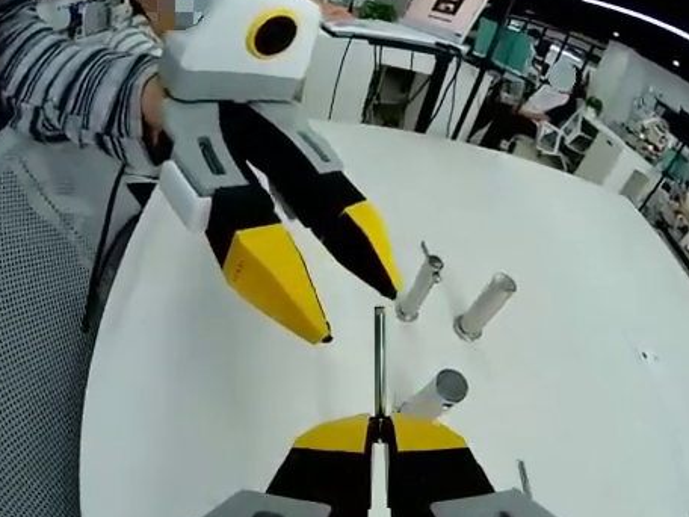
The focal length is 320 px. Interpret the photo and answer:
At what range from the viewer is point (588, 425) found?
195mm

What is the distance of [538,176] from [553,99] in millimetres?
1991

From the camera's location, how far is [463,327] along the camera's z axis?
244 millimetres

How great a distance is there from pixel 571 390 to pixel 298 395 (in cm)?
24.2

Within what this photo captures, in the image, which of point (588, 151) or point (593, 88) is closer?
point (588, 151)

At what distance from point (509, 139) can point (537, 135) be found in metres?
0.24

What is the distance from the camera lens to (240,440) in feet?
0.53

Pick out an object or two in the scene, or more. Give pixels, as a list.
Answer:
- cotter pin [378,349]

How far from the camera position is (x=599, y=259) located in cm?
39.0

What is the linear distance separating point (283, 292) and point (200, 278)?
0.16 m

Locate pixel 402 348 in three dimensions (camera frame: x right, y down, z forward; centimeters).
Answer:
(4.3, 6.7, 22.9)

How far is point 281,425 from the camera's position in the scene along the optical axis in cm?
17.4

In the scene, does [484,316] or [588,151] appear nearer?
[484,316]

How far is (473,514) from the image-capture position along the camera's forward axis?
45 millimetres

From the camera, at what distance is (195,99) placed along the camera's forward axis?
12.8 cm

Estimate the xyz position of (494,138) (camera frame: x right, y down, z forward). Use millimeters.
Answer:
(1055, -871, 1985)

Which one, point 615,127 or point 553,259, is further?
point 615,127

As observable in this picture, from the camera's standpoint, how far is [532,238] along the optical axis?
14.77 inches
